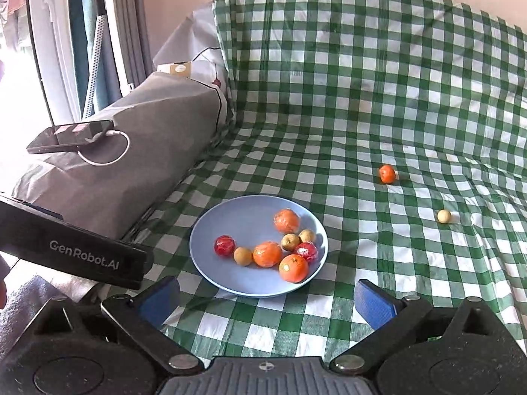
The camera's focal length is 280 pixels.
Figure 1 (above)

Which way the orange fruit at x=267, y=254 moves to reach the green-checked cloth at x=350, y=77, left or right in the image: right.
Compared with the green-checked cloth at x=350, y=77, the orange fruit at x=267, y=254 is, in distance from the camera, closer.
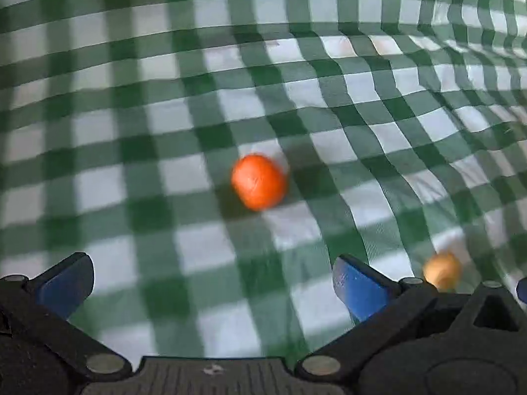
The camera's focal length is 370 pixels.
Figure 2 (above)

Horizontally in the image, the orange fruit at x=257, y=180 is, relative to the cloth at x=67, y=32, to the right.
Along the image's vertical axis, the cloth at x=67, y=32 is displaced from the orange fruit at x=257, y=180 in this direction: up.
